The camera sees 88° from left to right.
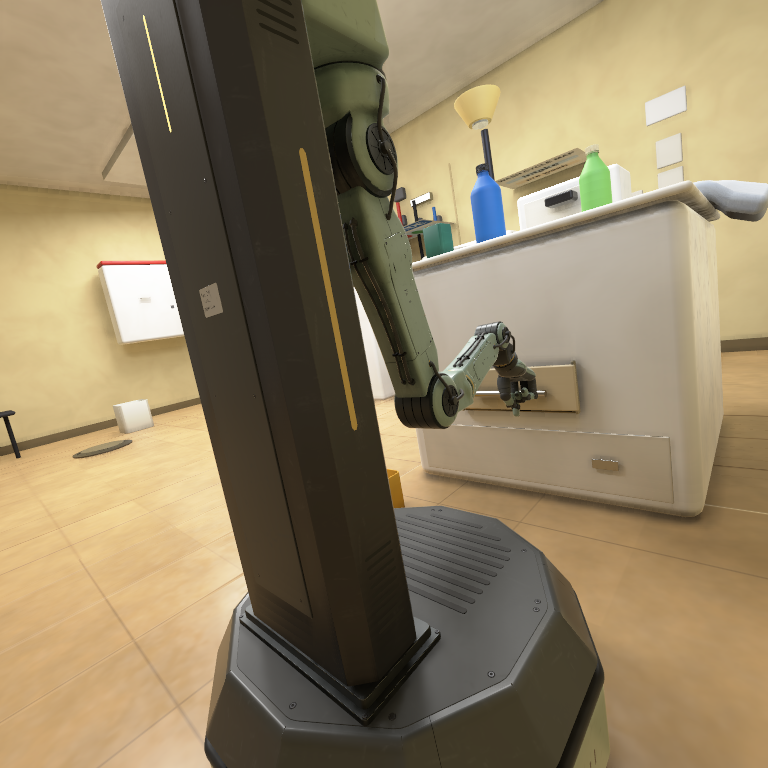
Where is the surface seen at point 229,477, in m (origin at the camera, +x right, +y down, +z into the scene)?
(-0.205, 0.124, 0.524)

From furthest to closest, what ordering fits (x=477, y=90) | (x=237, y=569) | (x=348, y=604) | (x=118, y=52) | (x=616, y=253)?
(x=477, y=90) > (x=237, y=569) > (x=616, y=253) > (x=118, y=52) > (x=348, y=604)

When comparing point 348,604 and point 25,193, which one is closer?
point 348,604

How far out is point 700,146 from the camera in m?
2.852

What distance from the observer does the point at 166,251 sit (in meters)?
0.495

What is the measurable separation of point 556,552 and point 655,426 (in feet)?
1.406

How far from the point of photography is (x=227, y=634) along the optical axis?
0.610 metres

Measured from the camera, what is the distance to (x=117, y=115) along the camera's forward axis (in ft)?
11.082

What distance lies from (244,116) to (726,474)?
1.617 meters

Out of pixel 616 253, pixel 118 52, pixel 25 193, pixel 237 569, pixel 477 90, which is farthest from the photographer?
pixel 25 193

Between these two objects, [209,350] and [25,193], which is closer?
[209,350]

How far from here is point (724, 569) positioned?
0.877 metres

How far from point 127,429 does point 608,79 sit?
5.366 metres

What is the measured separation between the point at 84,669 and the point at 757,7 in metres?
4.640

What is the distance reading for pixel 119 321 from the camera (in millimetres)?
4581

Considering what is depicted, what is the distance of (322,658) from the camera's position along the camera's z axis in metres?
0.461

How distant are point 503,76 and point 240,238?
4384mm

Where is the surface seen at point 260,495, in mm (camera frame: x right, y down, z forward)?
(-146, 132, 468)

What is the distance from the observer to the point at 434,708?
1.361 feet

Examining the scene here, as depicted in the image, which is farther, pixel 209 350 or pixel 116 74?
pixel 116 74

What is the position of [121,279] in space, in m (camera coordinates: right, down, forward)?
(-3.057, -1.217, 4.603)

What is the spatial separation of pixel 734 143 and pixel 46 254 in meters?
6.421

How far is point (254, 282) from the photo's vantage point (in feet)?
1.235
